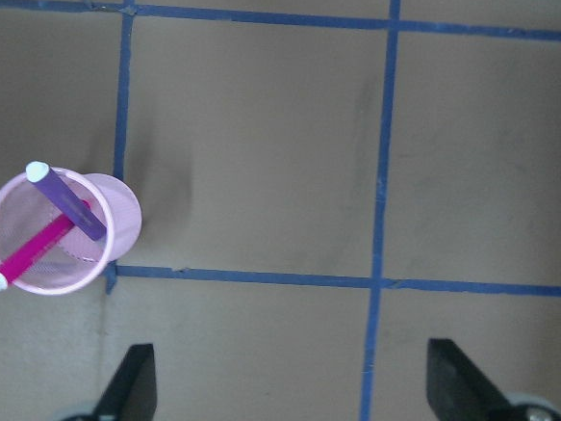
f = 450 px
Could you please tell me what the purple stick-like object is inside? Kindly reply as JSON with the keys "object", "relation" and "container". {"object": "purple stick-like object", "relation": "in", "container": "cup"}
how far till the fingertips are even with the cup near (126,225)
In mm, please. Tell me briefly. To be level with the cup near (126,225), the gripper must still advance 196 millimetres.
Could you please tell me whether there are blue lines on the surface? Yes, there are blue lines.
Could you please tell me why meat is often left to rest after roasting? So it keeps its juices.
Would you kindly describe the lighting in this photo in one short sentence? The lighting is fairly dim and soft, with faint shadows on the surface.
